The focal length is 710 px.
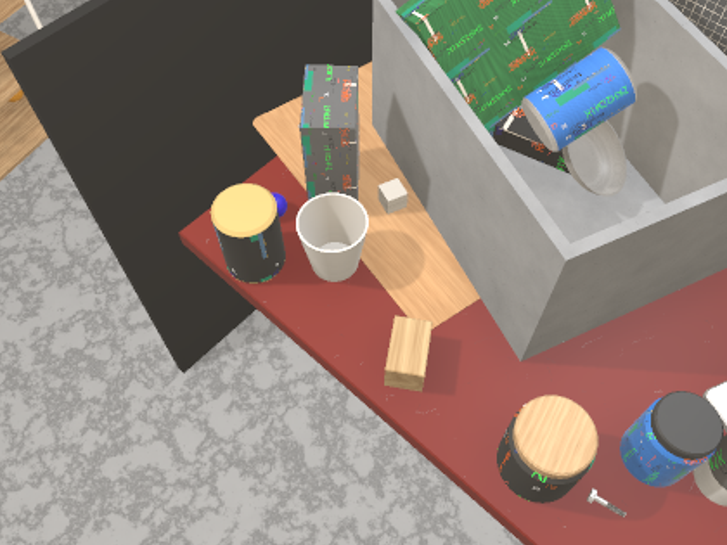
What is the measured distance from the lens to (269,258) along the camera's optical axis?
835 millimetres

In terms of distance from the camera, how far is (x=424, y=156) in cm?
85.6

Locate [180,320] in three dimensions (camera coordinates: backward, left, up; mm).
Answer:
(-1611, 411, -108)

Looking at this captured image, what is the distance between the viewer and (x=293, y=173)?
958 mm

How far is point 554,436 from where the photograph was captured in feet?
2.207

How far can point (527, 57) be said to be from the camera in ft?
2.680

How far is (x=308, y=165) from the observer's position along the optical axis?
32.70 inches

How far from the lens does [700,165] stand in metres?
0.840

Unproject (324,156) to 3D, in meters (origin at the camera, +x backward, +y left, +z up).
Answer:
(-0.817, 0.045, 0.133)

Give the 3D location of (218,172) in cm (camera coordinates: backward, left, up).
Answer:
(-138.1, 28.0, 19.5)

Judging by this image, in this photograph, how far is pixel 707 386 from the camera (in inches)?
31.58

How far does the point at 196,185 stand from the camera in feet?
4.441

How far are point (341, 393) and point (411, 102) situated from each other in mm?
1044
